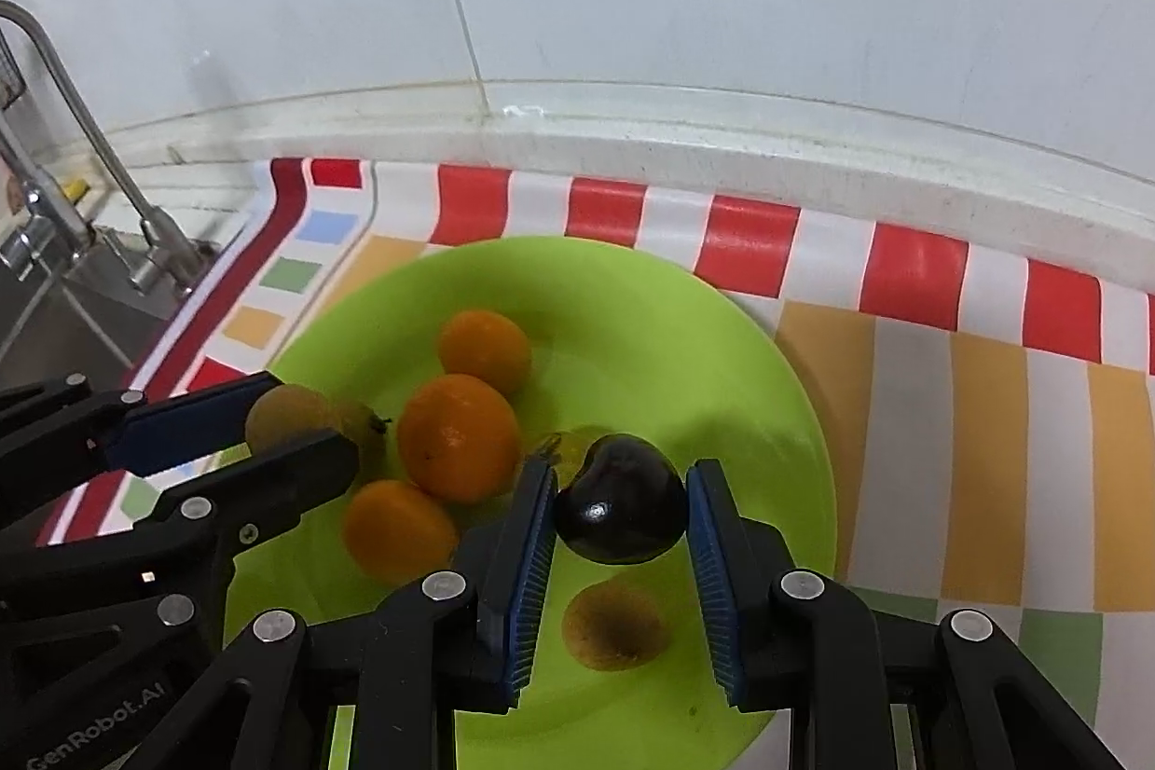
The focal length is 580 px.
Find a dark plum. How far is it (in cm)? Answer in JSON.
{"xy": [620, 501], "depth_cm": 10.9}
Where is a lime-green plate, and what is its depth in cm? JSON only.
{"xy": [706, 335], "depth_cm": 19.5}
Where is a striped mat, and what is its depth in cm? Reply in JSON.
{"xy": [1031, 428], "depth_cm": 17.3}
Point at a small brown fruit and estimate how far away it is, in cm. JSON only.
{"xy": [612, 625], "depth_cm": 13.1}
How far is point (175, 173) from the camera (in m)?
0.357
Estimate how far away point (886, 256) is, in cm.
22.1
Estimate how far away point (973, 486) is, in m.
0.165
